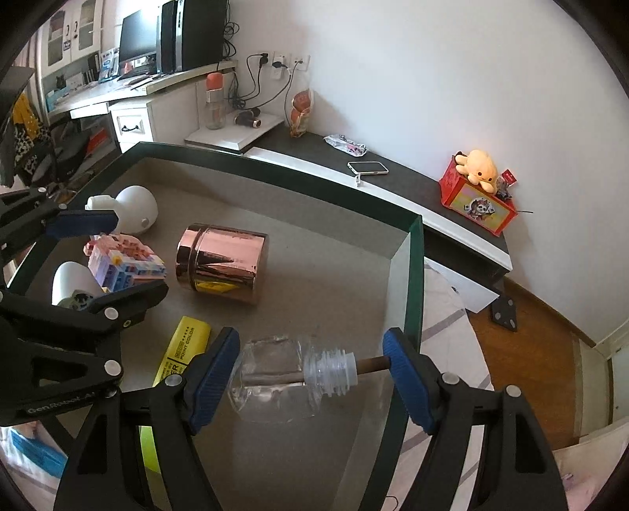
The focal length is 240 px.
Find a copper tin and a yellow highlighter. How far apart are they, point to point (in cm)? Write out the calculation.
Copper tin: at (221, 261), depth ~ 13.1 cm
Yellow highlighter: at (188, 341), depth ~ 12.9 cm
Difference across the image ~ 5.3 cm
Depth difference = 13.1 - 12.9 = 0.2 cm
Total distance = sqrt(difference across the image**2 + depth difference**2) = sqrt(5.3**2 + 0.2**2) = 5.3 cm
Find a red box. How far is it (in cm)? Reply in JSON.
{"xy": [483, 208], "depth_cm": 77.3}
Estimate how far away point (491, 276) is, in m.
0.817
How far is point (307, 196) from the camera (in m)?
0.185
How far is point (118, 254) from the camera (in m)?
0.107
